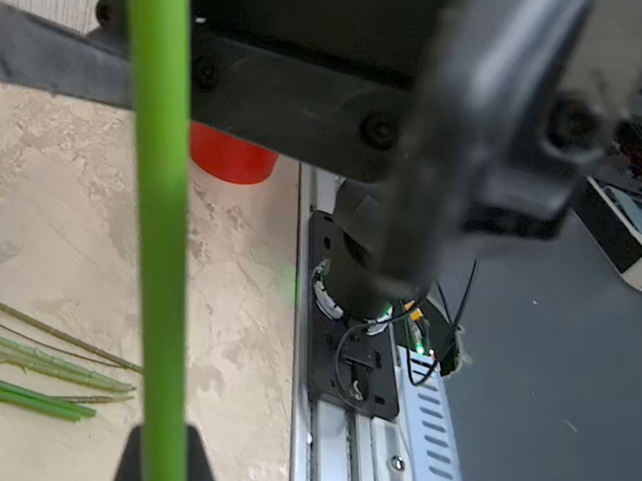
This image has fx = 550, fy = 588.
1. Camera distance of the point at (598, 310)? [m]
0.691 metres
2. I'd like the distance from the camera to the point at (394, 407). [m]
0.476 metres
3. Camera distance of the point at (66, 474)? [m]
0.332 metres
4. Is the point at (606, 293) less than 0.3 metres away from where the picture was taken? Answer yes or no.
no
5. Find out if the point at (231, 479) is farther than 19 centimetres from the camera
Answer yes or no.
yes
